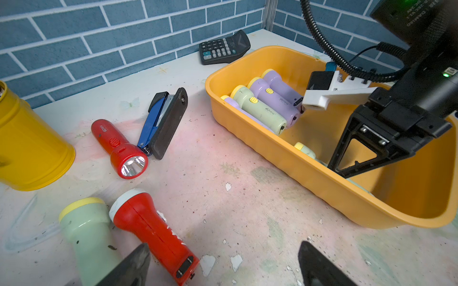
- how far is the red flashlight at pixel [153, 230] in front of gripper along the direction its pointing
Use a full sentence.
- Counting only the direction the gripper points, the red flashlight at pixel [153, 230] is ahead of the jaw tips by 6.3 cm.
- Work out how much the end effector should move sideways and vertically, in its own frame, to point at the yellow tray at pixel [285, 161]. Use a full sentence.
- To line the gripper up with the yellow tray at pixel [285, 161] in its own frame, it should move 9.0 cm right and 2.8 cm down.
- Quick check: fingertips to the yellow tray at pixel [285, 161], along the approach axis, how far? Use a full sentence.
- To be level with the yellow tray at pixel [285, 161], the gripper must still advance 14.0 cm.
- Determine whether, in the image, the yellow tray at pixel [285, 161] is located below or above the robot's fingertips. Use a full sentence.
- The yellow tray at pixel [285, 161] appears above the robot's fingertips in the image.
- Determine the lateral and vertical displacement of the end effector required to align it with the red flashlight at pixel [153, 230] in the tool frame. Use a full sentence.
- The sideways and vertical offset from the gripper's axis to the red flashlight at pixel [153, 230] is 7.9 cm left and 6.7 cm down.
